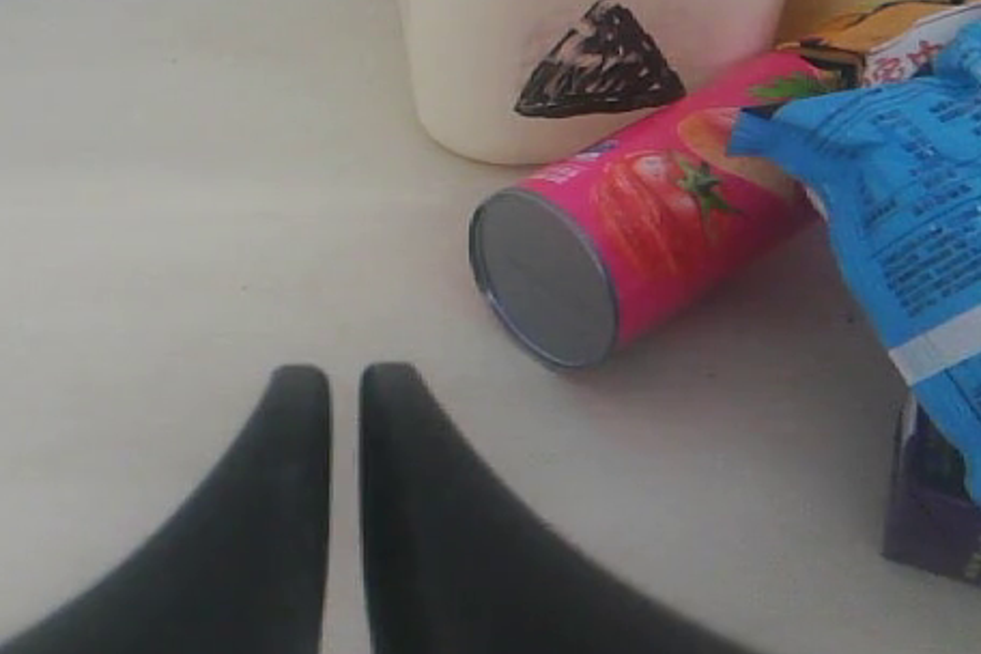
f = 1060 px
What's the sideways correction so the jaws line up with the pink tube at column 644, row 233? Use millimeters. 95mm right
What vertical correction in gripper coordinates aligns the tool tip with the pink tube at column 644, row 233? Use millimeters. 61mm down
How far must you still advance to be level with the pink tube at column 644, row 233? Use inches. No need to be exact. approximately 9in
